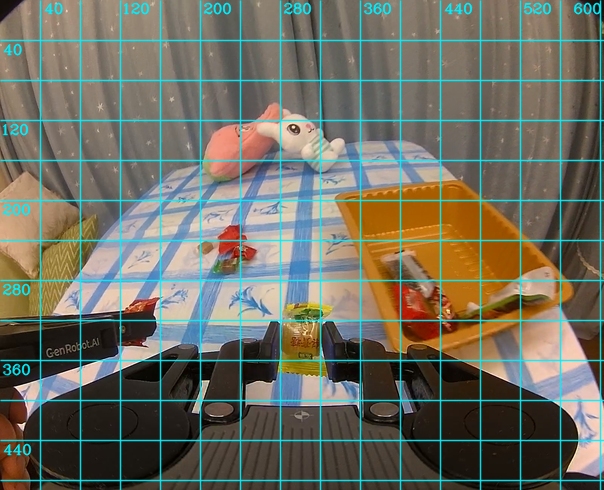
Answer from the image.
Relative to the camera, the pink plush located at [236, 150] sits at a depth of 59.0 cm.
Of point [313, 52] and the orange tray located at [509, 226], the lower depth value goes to the orange tray located at [509, 226].
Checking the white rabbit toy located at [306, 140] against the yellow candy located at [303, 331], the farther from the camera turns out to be the white rabbit toy.
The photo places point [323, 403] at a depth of 22.7 cm.
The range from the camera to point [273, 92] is 68.8 cm.
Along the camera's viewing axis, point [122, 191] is 92.1 cm out.
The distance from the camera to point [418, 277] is 29.6 cm.
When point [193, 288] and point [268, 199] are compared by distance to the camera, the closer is point [193, 288].
